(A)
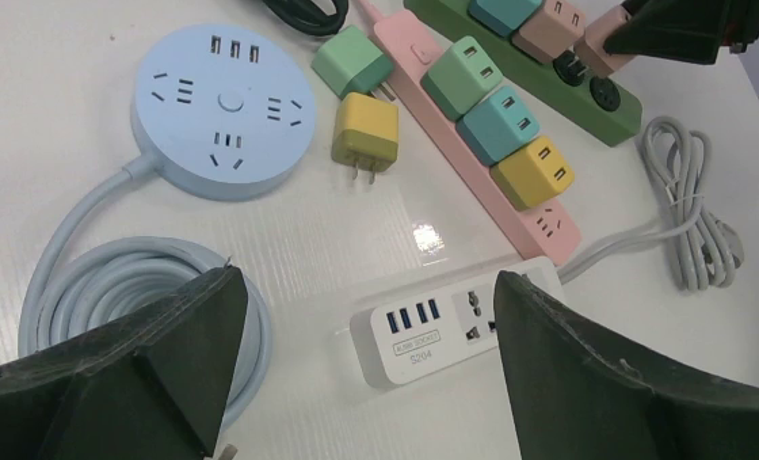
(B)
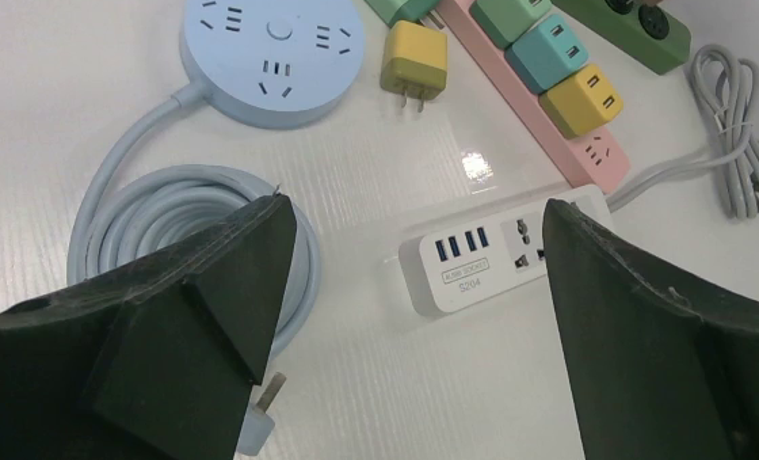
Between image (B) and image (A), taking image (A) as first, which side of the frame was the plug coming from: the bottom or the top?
the bottom
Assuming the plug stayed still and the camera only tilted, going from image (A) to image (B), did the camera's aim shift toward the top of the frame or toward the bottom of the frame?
toward the bottom of the frame
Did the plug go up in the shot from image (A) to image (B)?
yes
